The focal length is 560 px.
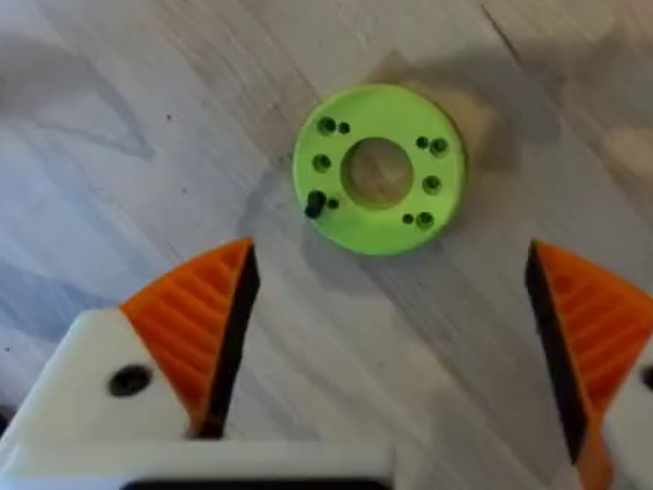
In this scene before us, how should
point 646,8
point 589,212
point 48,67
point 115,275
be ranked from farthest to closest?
point 115,275 → point 48,67 → point 589,212 → point 646,8

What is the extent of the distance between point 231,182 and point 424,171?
11.2 cm

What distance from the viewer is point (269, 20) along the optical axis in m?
0.290

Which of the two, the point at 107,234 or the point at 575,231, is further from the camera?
the point at 107,234

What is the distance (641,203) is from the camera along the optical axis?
27.3 centimetres

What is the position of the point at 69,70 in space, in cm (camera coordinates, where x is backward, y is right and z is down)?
(-32.3, -14.2, -9.7)

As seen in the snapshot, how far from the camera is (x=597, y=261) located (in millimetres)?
286

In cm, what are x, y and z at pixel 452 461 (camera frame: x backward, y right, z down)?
(-34.3, 7.8, 13.5)

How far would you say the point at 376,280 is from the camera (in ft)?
1.044

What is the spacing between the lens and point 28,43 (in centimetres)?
32.4

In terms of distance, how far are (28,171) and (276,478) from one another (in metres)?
0.300

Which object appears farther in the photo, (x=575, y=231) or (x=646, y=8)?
(x=575, y=231)

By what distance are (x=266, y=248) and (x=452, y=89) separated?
137mm

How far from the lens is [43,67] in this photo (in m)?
0.326

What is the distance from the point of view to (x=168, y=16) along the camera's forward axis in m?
0.301

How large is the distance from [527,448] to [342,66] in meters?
0.246

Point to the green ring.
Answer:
(376, 170)

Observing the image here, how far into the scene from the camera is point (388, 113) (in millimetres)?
271
